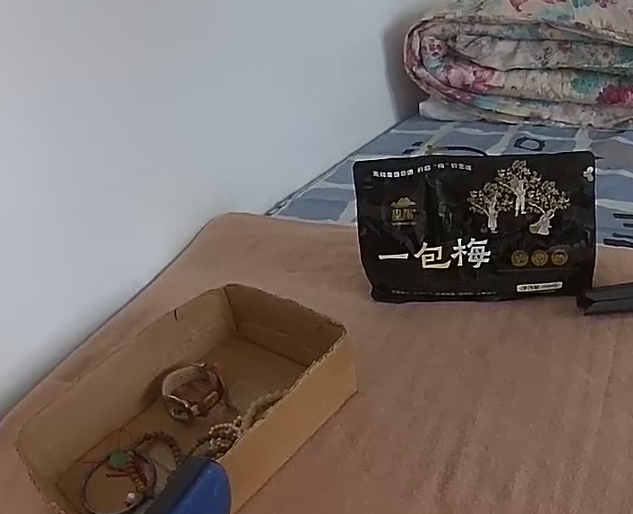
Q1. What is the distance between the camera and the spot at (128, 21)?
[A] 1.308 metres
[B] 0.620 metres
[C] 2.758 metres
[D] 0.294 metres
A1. B

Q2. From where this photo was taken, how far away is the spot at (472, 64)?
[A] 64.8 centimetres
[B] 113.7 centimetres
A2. B

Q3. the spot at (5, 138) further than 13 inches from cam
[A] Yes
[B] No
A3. A

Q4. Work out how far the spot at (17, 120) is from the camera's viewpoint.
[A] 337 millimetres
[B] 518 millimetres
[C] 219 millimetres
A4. B

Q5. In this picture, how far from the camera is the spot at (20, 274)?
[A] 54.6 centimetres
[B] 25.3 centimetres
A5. A

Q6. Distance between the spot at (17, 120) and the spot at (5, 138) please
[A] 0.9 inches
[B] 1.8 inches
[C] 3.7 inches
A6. A

